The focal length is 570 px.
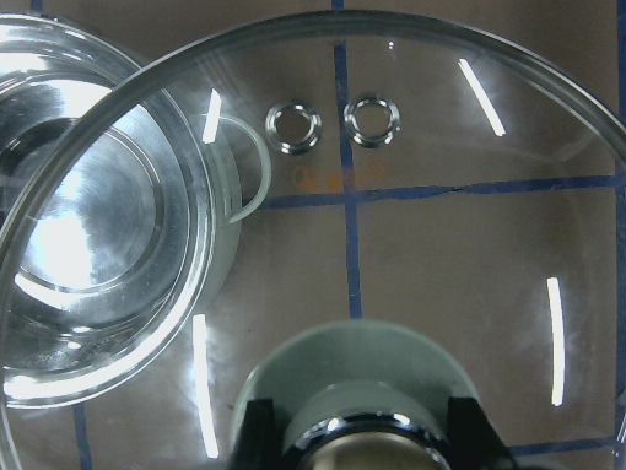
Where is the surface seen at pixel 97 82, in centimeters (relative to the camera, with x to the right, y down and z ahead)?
(-15.1, -10.7, 39.9)

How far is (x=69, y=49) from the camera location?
1.152 ft

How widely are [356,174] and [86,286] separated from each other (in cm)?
23.4

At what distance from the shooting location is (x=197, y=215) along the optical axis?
13.96 inches

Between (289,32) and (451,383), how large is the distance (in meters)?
0.122

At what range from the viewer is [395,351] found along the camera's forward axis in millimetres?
160

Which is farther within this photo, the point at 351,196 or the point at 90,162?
the point at 351,196

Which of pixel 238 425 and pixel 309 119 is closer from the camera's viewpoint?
pixel 238 425

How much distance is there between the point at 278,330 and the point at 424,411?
35.1cm

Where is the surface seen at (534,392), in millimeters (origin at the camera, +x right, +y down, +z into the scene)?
(196, 139, 501)

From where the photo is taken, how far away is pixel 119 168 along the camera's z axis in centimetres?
43.9

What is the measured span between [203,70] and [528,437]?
455 mm

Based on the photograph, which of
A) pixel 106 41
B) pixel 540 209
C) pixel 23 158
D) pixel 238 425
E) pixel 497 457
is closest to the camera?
pixel 497 457

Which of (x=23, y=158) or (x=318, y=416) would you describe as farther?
(x=23, y=158)

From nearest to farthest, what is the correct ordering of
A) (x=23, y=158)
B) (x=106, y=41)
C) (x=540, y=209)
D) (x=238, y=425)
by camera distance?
(x=238, y=425) < (x=106, y=41) < (x=23, y=158) < (x=540, y=209)

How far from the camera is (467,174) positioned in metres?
0.475

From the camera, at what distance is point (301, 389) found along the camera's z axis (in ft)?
0.514

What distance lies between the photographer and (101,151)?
0.437m

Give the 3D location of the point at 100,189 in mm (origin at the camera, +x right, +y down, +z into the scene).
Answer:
(-165, -35, 442)

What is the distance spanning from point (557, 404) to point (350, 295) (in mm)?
210

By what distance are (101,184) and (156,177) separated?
1.76 inches

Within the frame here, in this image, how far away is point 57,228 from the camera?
1.467ft

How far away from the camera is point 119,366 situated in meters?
0.365
